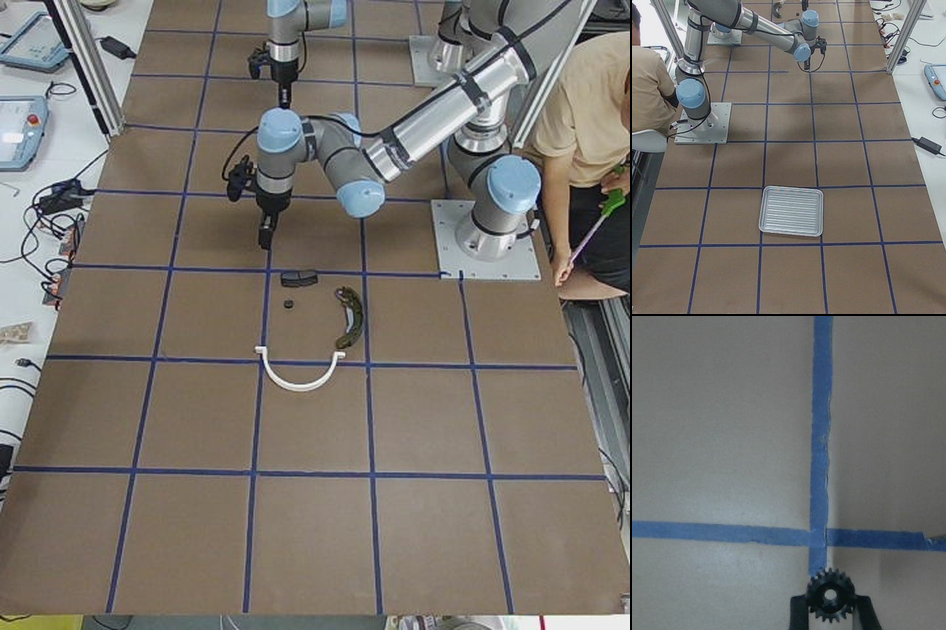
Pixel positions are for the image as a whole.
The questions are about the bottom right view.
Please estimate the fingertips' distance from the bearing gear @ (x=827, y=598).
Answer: 0.010 m.
